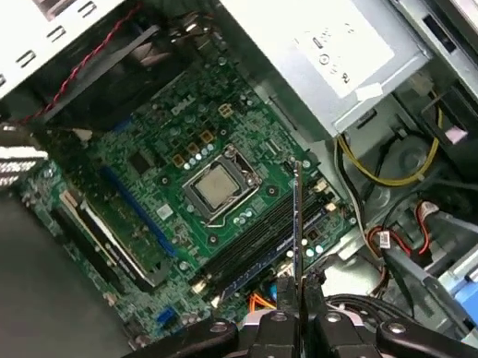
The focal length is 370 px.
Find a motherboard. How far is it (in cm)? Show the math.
Location: (169, 205)
Edge pixels: (80, 267), (278, 117)
Span in pixels = sqrt((278 - 80)^2 + (267 - 117)^2) = 248 px
True span: about 24.5 cm
Distance from the camera = focal length * true span / span in pixels = 370 * 24.5 / 248 = 36.6 cm
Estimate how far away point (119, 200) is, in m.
0.332
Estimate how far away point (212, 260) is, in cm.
35.4
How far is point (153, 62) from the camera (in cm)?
26.7
